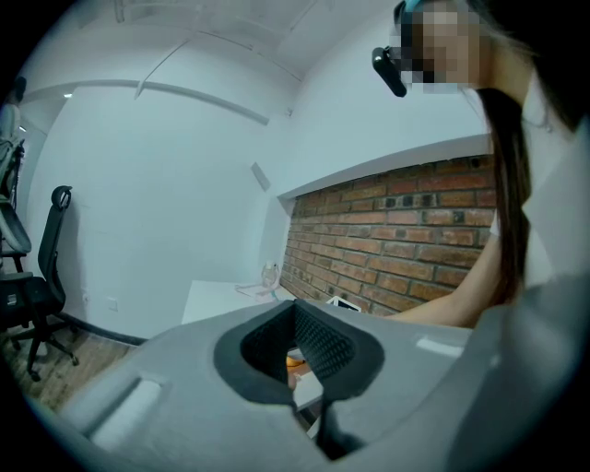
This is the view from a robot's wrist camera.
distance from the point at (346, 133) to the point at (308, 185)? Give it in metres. Roughly 0.330 m.
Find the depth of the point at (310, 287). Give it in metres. Roughly 0.764 m.
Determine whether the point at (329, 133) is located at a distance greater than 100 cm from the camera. No.
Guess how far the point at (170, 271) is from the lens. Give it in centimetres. Roughly 76.9 cm.
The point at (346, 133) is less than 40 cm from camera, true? No.
